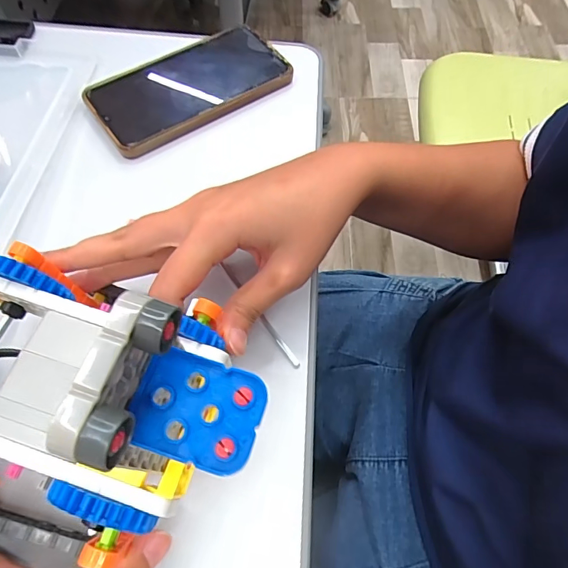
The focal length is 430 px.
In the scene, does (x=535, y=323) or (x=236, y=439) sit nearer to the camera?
(x=236, y=439)

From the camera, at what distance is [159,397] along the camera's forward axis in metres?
0.11

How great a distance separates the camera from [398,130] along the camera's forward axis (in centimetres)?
117.0

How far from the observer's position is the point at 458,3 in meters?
1.35

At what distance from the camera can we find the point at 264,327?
0.27 metres

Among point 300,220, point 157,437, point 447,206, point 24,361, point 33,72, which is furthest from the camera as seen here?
point 33,72

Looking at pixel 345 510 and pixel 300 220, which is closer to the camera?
pixel 300 220

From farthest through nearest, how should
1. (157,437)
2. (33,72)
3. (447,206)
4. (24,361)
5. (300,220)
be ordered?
(33,72), (447,206), (300,220), (24,361), (157,437)

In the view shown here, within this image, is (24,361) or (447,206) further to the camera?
(447,206)

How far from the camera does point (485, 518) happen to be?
259mm

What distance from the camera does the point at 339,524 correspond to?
1.177ft

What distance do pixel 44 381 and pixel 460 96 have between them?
0.80m

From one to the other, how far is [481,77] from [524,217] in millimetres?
611

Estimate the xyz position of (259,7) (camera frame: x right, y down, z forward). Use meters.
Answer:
(-0.082, -0.909, 1.401)

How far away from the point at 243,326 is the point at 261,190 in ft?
0.24

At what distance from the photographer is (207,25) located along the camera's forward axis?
4.612ft

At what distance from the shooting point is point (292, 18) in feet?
4.51

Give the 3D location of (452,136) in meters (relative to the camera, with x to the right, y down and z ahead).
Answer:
(0.304, -0.267, 0.770)

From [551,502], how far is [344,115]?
3.678ft

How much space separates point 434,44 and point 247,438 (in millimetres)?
1472

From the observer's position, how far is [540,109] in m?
0.72

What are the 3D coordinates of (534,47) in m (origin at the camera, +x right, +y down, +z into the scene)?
(0.721, -0.682, 1.228)

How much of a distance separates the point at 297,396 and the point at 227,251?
10.1 cm
